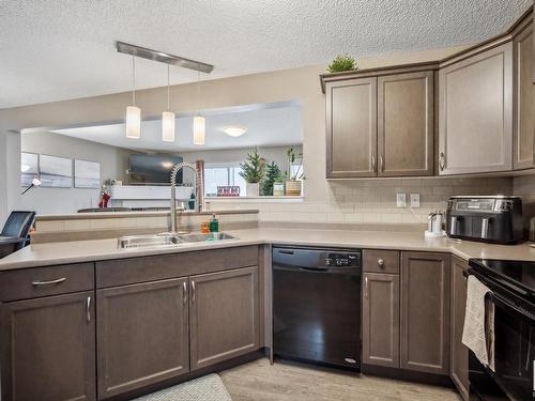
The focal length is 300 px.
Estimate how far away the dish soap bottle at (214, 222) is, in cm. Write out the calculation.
Edge pixels: (213, 214), (214, 232)
True span ≈ 15.2 cm
Span in the image = √((214 - 213)² + (232 - 214)²) = 18 px
Depth = focal length × true span / span in the image = 300 × 15.2 / 18 = 253.3 cm
